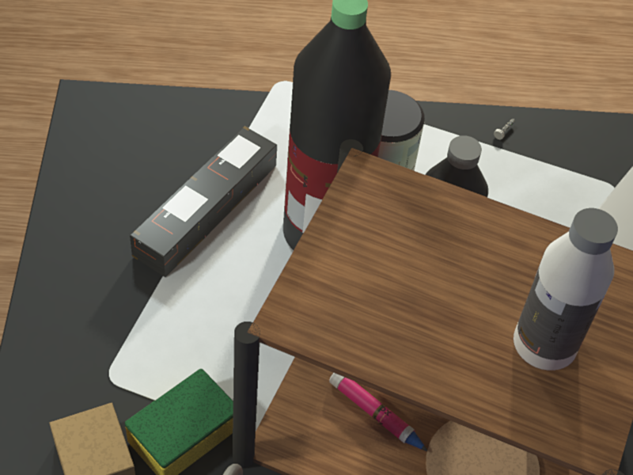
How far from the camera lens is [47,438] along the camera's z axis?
1.022 meters

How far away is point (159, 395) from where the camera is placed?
3.460 feet

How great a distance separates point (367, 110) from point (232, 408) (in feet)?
0.964

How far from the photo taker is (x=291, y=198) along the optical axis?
1.112 metres

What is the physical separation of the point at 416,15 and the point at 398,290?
1840mm

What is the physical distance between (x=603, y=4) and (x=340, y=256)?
200.2 cm

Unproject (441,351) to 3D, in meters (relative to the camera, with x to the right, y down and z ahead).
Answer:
(0.096, 0.087, 0.854)

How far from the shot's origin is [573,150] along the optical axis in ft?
4.208

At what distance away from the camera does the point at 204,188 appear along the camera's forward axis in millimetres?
1163

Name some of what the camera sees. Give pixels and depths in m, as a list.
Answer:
- marker (377, 410): 1.035 m

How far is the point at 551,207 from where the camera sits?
122.8 centimetres

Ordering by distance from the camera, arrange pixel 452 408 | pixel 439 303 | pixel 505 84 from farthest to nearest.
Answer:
pixel 505 84 → pixel 439 303 → pixel 452 408

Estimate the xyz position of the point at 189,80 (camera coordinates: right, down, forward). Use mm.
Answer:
(-278, -344, 2451)

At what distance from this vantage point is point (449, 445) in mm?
1030

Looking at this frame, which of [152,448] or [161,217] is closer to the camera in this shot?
[152,448]

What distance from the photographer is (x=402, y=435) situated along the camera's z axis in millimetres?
1023

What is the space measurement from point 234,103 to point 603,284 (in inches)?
24.72

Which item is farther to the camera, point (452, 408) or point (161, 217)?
point (161, 217)
